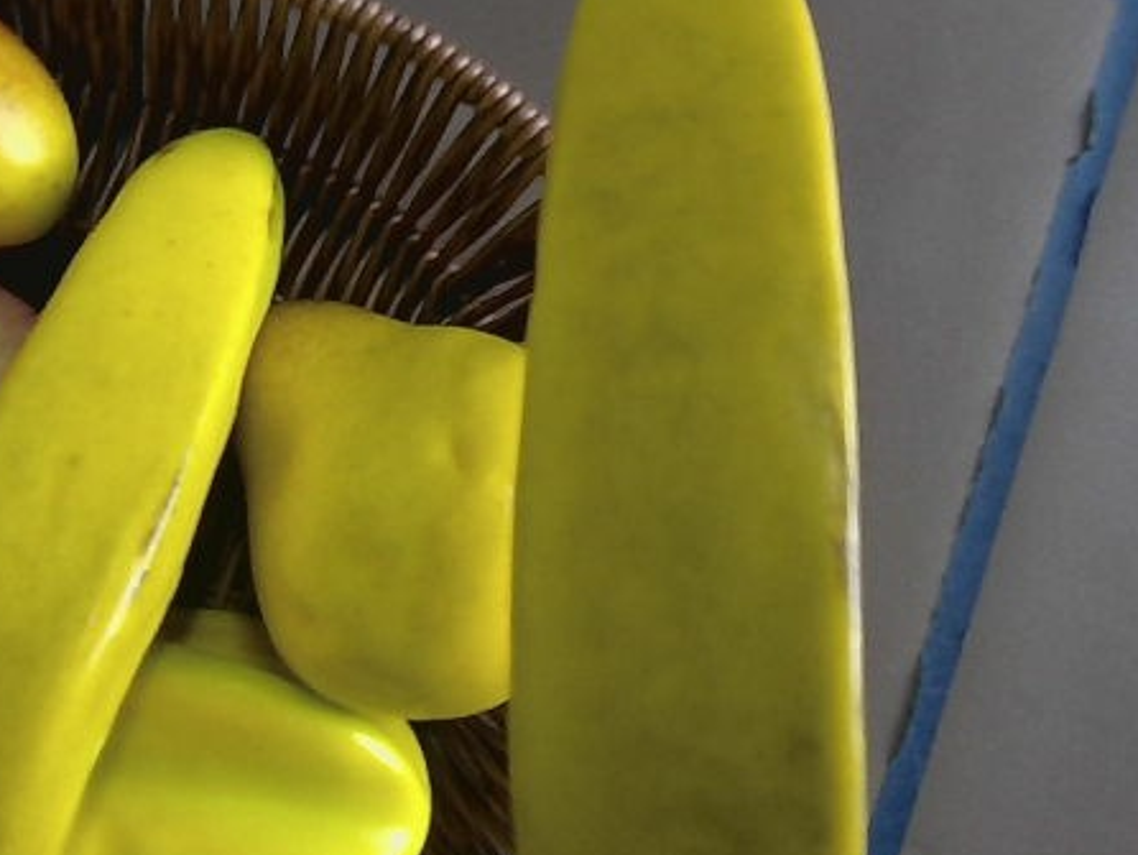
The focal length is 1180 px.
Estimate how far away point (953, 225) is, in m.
0.295
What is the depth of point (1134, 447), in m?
0.305
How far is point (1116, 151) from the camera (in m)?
0.298
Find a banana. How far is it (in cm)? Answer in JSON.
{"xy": [685, 595], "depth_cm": 9.7}
